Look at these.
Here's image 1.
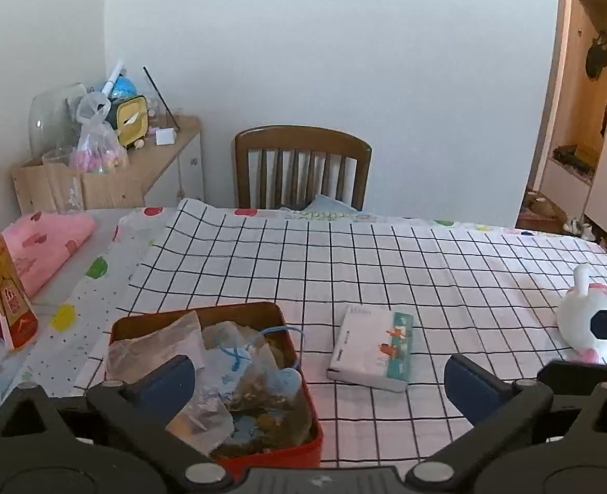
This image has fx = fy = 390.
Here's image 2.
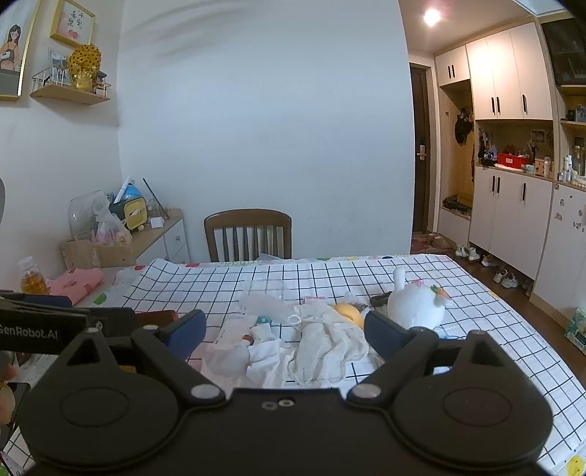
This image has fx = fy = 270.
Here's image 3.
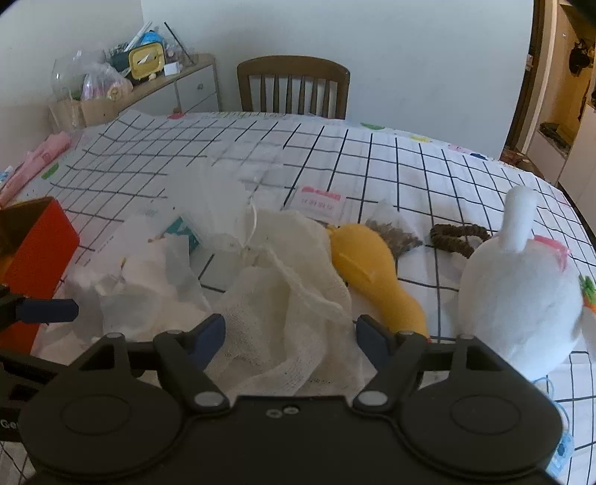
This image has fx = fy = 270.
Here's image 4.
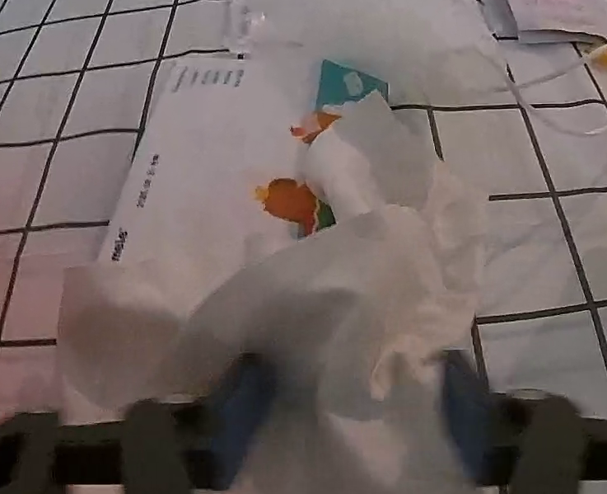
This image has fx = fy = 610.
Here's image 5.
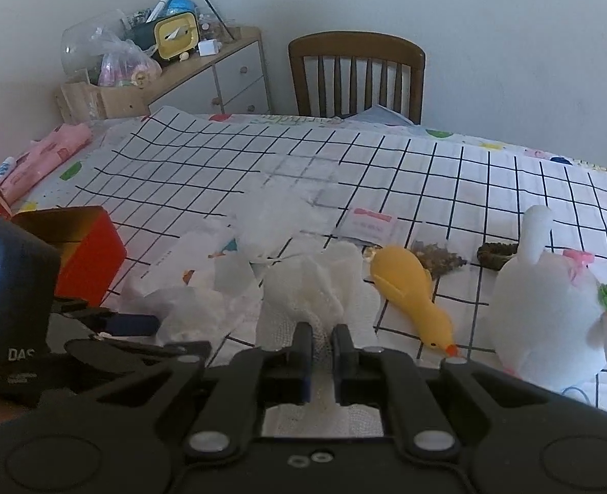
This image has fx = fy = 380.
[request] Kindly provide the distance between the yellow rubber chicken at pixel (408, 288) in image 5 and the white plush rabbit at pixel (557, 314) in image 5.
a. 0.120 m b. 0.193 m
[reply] a.
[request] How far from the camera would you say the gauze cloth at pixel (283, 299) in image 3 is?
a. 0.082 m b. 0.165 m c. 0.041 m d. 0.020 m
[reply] b.
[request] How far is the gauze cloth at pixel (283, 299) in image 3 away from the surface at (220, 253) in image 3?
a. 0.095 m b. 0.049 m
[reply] a.
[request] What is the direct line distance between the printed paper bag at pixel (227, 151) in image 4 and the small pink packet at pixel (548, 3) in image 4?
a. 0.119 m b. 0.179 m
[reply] b.
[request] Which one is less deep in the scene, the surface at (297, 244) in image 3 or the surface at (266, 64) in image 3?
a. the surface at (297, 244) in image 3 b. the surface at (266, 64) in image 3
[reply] a.
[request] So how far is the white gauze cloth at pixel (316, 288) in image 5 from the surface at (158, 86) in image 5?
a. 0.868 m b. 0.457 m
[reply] a.
